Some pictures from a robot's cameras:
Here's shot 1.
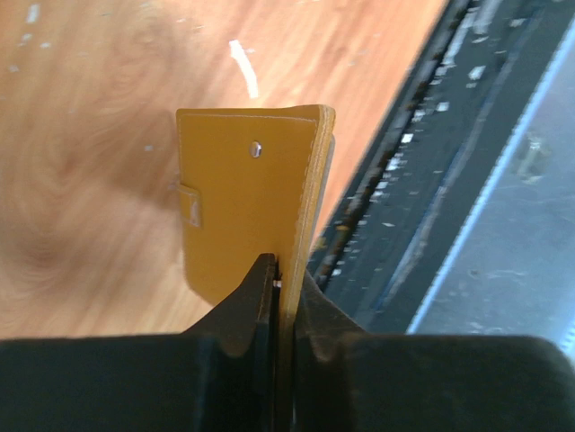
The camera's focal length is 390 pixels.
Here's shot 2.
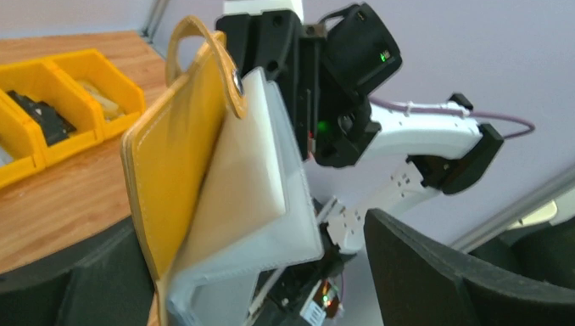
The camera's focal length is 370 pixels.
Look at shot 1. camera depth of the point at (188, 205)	20.4 centimetres
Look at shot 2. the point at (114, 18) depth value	93.1 centimetres
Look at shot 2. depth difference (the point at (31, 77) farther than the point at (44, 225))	10.1 centimetres
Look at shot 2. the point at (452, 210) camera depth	89.5 centimetres
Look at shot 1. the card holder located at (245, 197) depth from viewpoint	14.9 centimetres
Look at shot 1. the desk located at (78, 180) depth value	20.6 centimetres
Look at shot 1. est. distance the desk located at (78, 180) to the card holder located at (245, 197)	11.2 centimetres
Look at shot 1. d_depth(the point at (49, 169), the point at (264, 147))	6.7 centimetres
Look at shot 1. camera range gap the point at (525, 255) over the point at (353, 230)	12.9 centimetres
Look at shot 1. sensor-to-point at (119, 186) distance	21.7 centimetres
